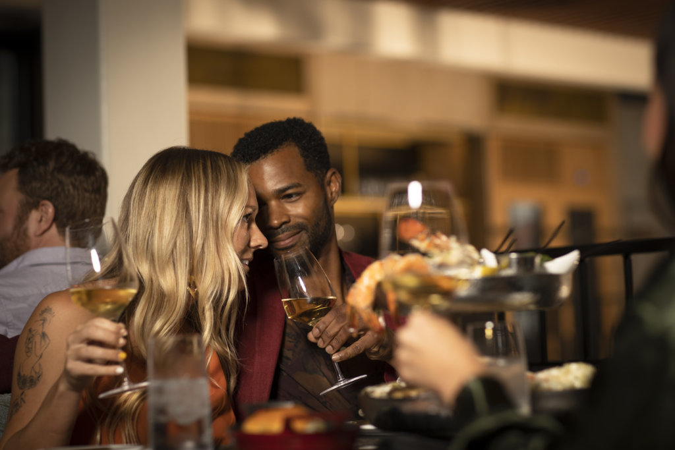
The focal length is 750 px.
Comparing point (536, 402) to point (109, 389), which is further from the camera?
point (109, 389)

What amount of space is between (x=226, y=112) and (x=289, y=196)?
135 inches

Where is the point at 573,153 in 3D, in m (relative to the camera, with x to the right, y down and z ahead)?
(2.37, -0.72, 7.50)

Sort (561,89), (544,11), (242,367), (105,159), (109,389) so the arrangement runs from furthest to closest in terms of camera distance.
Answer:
(561,89) → (544,11) → (105,159) → (242,367) → (109,389)

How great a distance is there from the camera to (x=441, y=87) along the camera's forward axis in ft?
21.5

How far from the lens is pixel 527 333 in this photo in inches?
268

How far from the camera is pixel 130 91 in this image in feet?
9.19

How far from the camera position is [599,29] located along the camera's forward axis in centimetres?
602

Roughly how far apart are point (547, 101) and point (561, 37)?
102cm

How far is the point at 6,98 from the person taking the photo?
4957 millimetres

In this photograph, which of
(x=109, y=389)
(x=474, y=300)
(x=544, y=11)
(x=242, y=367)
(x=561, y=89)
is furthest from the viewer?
(x=561, y=89)

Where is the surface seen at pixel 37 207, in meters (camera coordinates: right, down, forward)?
(-0.89, -0.05, 2.22)

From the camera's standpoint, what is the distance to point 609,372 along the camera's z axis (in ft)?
2.56

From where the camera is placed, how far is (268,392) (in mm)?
1896

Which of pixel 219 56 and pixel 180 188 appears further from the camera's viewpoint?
pixel 219 56

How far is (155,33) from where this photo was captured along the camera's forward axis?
2.90 metres

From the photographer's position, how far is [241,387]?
190 centimetres

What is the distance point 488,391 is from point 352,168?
17.7ft

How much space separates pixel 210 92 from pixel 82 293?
4.37m

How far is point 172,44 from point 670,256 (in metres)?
2.43

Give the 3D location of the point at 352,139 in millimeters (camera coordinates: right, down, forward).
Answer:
(129, -715, 6230)

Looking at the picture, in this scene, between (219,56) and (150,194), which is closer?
(150,194)

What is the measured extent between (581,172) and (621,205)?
613 mm
